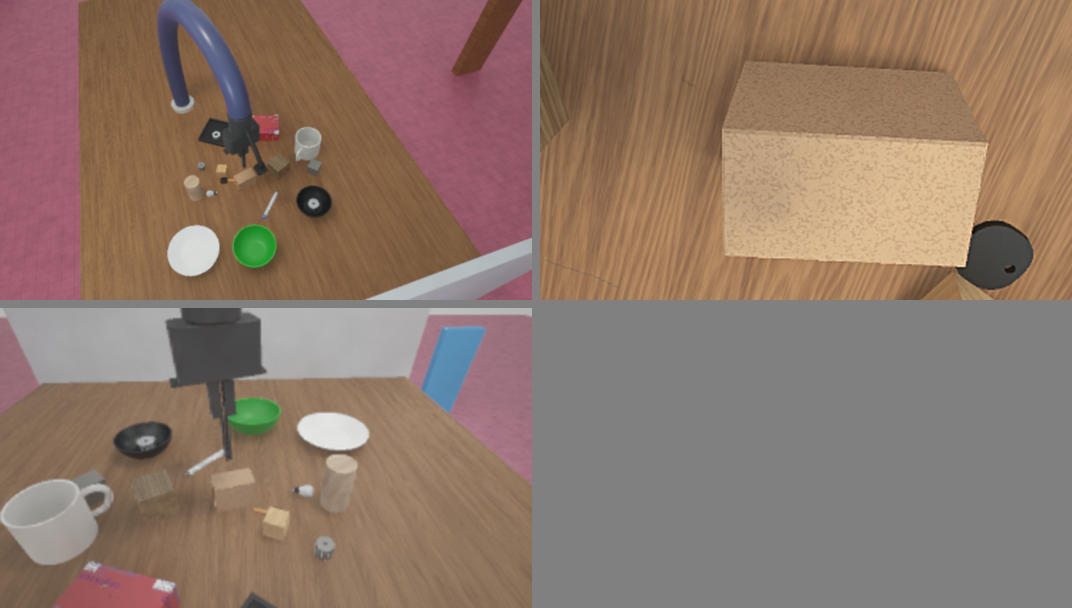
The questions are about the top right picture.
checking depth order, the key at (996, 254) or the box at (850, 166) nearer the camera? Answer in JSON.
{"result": "box"}
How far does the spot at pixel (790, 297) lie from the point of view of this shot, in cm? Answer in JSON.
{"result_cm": 24.0}
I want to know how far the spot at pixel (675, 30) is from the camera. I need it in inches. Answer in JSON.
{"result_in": 7.6}
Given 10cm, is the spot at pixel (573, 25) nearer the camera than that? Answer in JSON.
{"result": false}
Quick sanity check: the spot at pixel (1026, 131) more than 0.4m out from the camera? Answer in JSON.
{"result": false}
